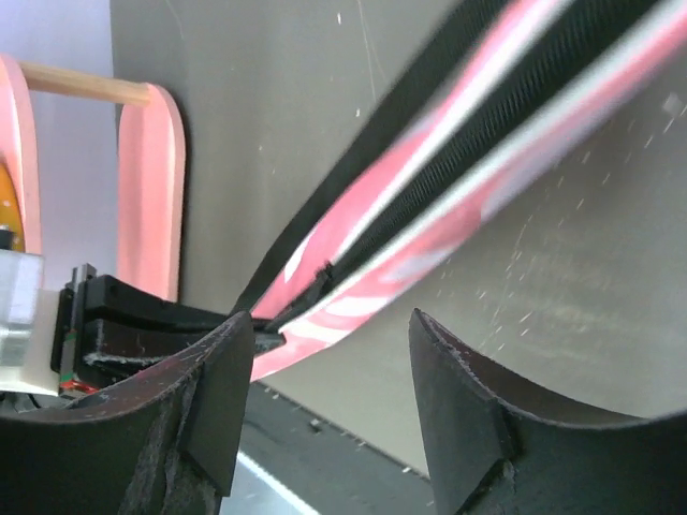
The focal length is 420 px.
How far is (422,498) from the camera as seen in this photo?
38.0 cm

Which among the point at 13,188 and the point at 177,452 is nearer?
the point at 177,452

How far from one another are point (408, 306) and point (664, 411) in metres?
0.19

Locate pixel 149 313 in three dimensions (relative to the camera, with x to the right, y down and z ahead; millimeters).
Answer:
(-113, 31, 245)

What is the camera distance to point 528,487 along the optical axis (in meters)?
0.06

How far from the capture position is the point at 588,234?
269 mm

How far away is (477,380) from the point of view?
8.7 cm

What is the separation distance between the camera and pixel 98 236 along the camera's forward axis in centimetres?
81.3

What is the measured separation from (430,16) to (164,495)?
0.35 m

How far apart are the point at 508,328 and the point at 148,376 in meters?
0.28

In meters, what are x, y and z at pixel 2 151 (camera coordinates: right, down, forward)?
(-0.385, -0.124, 0.470)

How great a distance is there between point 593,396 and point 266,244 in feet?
1.14

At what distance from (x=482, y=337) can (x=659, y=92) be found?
0.19 m

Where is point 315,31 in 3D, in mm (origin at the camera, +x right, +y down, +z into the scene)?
(-27, -220, 400)

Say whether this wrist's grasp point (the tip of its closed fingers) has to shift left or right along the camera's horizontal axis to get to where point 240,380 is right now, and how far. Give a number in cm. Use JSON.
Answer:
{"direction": "left", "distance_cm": 2.7}

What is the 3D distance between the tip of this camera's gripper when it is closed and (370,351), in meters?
0.26

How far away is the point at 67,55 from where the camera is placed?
702 millimetres

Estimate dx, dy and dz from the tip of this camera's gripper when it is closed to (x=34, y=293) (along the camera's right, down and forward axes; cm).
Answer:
(-13.5, -0.6, 3.8)

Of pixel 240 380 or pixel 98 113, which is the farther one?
pixel 98 113

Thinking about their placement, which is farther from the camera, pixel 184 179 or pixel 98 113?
pixel 98 113

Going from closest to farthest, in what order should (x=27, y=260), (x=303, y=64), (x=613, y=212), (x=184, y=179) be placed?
1. (x=27, y=260)
2. (x=613, y=212)
3. (x=303, y=64)
4. (x=184, y=179)

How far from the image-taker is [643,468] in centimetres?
4.1

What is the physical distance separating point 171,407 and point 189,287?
0.58 metres

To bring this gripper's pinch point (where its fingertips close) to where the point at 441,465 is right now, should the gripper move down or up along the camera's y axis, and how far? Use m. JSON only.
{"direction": "down", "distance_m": 0.031}

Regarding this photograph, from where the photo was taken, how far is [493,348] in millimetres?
321

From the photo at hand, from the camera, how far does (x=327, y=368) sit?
0.45 m

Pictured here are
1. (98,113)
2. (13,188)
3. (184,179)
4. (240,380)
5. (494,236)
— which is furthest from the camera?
(98,113)
